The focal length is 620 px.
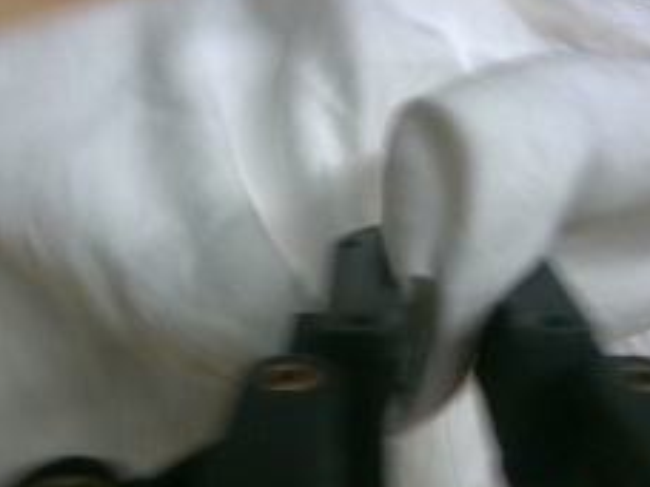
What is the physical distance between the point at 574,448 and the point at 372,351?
2.8 centimetres

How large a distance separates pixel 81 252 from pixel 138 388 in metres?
0.04

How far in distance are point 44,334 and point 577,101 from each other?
5.73 inches

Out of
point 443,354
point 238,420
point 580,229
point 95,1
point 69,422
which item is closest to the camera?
point 238,420

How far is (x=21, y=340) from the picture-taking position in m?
0.17

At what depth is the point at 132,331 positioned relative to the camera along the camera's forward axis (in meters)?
0.17

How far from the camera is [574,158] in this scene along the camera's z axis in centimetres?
9.8

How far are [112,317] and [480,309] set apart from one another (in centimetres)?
11.6

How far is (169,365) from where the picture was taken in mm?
171

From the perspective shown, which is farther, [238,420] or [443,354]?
[443,354]

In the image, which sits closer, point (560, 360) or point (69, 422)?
point (560, 360)

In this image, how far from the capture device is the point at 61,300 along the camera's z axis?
0.18 metres

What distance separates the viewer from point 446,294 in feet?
0.30

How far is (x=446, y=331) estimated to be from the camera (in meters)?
0.09

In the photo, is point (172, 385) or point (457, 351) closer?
point (457, 351)

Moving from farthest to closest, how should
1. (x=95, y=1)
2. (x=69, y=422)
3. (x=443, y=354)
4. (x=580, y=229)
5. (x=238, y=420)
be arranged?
(x=95, y=1) > (x=69, y=422) > (x=580, y=229) > (x=443, y=354) > (x=238, y=420)

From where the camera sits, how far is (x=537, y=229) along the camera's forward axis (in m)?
0.10

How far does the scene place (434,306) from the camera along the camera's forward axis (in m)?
0.09

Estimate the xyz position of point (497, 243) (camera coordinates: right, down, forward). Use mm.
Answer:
(26, 0, 92)

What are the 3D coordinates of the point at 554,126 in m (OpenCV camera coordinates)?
(0.037, -0.019, 0.098)

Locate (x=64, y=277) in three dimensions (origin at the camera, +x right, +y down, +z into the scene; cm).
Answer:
(-7.1, 1.0, 17.6)

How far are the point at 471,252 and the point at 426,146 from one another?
0.02 meters
